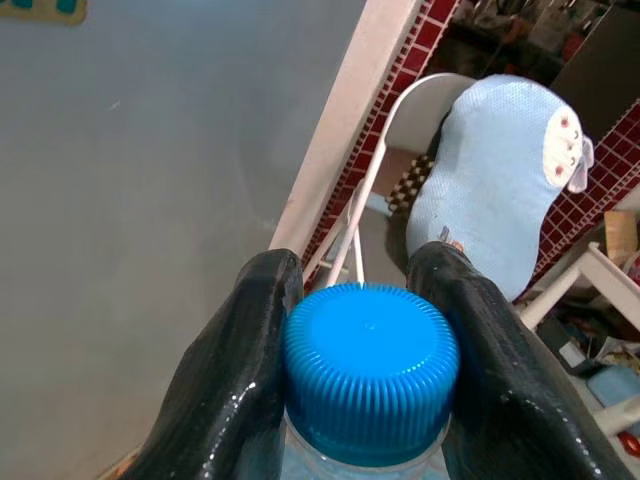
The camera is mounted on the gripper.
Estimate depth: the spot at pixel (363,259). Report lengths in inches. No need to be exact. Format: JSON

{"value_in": 32}

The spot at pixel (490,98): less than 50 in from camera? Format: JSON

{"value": true}

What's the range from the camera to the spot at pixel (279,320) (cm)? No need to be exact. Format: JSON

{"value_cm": 7}

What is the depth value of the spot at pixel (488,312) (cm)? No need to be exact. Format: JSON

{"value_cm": 7}

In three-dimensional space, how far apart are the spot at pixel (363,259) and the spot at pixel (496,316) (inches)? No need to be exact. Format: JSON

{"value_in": 29}

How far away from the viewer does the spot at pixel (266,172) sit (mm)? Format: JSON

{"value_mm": 427}

